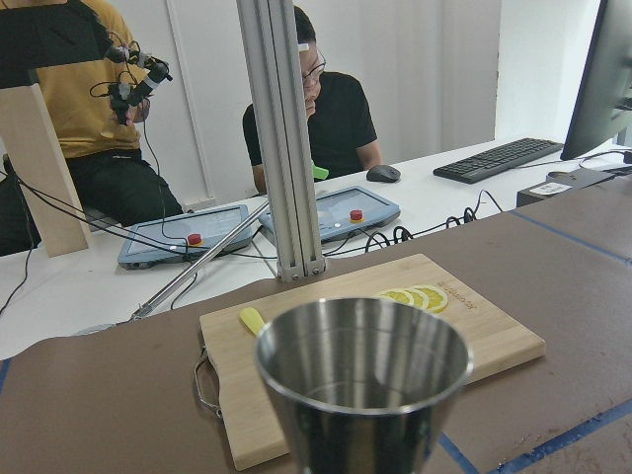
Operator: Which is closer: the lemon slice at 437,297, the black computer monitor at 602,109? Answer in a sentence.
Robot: Looking at the lemon slice at 437,297 and the black computer monitor at 602,109, the camera sits closer to the lemon slice.
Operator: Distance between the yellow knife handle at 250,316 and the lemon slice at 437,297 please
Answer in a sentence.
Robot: The estimated distance from the lemon slice at 437,297 to the yellow knife handle at 250,316 is 23.0 centimeters.
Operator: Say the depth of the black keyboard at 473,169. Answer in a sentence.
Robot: The depth of the black keyboard at 473,169 is 130.8 centimeters.
